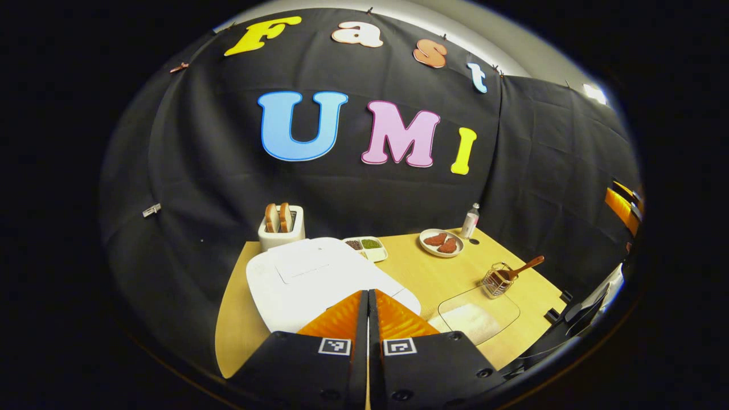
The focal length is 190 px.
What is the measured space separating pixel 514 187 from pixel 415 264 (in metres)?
0.943

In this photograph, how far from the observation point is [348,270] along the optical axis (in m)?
0.306

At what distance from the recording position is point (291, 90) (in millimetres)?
473

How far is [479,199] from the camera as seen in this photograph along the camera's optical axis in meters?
1.003

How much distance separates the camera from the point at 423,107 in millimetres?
647

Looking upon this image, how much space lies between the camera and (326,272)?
0.293 m

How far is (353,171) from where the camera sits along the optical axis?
2.257 ft

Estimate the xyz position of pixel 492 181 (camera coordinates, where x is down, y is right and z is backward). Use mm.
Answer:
(-186, 792, -913)

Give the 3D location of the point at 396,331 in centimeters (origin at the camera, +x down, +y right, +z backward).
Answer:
(7.8, 1.8, -7.8)

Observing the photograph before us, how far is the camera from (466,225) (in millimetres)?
782

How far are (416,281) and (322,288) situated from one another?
1.182 feet

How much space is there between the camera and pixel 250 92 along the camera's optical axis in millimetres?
418

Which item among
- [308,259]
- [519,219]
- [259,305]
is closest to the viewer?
[259,305]

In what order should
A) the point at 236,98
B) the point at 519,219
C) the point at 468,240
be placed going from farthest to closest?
1. the point at 519,219
2. the point at 468,240
3. the point at 236,98

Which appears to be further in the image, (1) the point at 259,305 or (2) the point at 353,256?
(2) the point at 353,256

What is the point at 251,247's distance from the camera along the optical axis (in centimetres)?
59.1

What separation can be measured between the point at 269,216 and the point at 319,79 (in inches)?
22.15

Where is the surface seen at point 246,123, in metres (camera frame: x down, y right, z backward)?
(-0.336, -0.414, -0.473)

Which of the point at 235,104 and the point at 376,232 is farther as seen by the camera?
the point at 376,232

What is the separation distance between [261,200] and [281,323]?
561 millimetres

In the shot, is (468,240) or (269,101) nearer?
(269,101)

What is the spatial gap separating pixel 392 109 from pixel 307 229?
0.653m

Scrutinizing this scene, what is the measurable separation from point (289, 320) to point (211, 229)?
66.9cm
